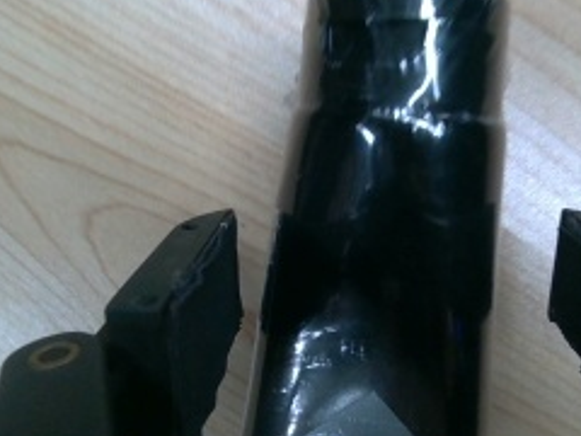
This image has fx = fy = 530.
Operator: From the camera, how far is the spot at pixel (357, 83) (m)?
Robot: 0.085 m
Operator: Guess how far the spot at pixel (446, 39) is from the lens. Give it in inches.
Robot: 3.3 in
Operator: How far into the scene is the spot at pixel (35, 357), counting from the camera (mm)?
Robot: 67 mm
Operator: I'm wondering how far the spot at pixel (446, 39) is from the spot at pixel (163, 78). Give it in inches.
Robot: 2.7 in
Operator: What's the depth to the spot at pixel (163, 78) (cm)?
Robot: 12.5 cm
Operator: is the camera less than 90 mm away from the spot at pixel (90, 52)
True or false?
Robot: False
